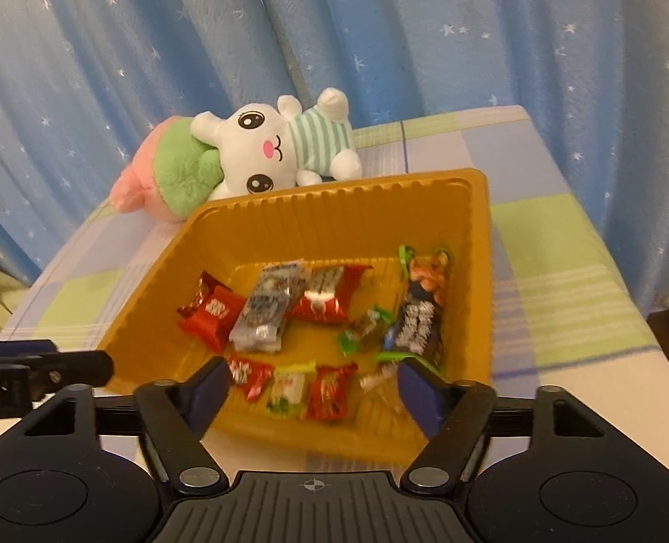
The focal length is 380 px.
**Point (200,280) — depth? Reply in plain English.**
It's roughly 34.3 cm from the lens.

**Judging from the image, how far is point (200,280) from point (240,427)? Reply in plain English.**
Close to 19.1 cm.

**More than 44 cm between the camera and point (408,316)?**
No

**Point (315,376) vs point (539,128), which is nearer the lens? Reply in plain English.**
Point (315,376), it seems.

**Could you estimate how far point (172,205) is from the camera? Reply in plain English.**
Approximately 44.3 cm.

**So how far away from us is point (240,427) in this picture? Reply in plain English.**
Roughly 18.2 cm.

